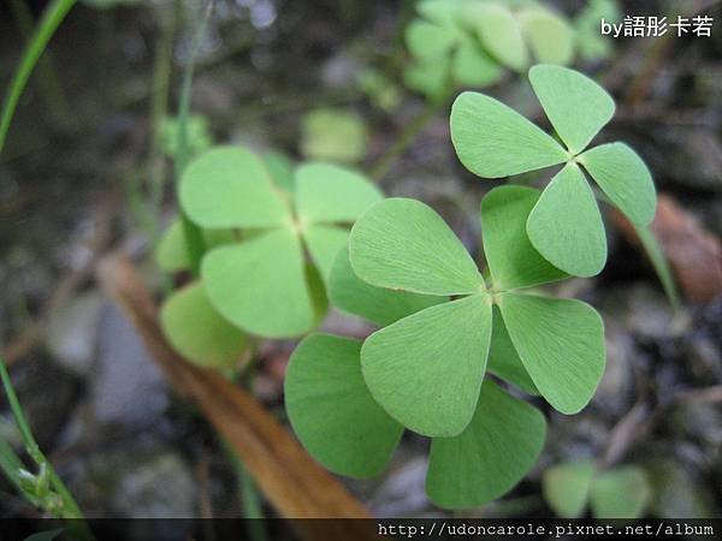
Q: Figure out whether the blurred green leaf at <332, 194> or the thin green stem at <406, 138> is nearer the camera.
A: blurred green leaf
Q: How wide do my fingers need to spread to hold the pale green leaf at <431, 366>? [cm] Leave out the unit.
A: 1.4
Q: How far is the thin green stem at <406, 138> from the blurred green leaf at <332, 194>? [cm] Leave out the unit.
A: 3.4
